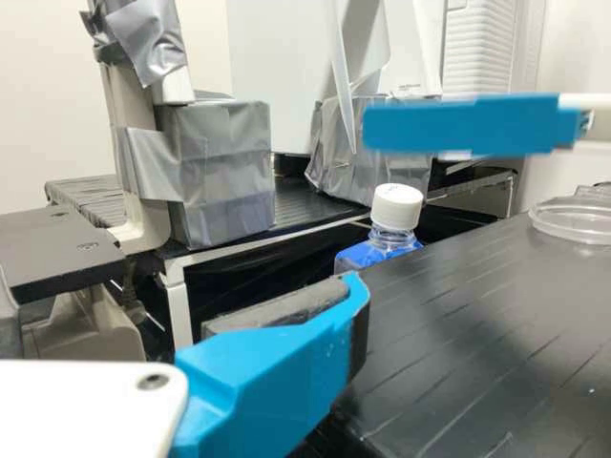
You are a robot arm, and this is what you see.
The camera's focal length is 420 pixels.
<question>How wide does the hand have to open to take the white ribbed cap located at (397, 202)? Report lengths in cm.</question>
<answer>The white ribbed cap located at (397, 202) is roughly 3.8 cm across.</answer>
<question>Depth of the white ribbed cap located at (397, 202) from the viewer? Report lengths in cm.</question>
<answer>From the lens, the white ribbed cap located at (397, 202) is about 32.7 cm away.</answer>
